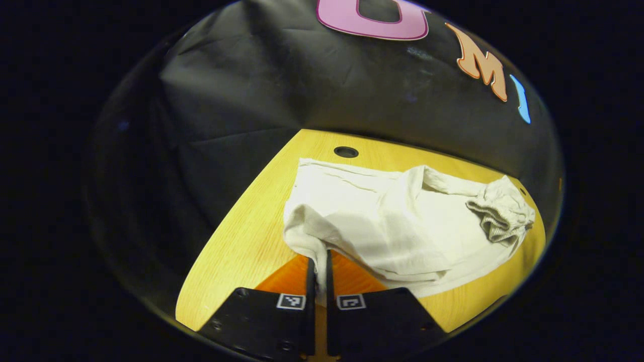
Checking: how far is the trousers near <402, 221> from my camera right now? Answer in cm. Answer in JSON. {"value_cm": 16.0}
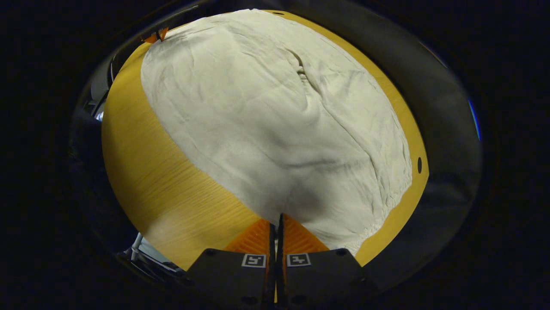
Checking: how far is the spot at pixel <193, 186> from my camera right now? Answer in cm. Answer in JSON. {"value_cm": 12.5}
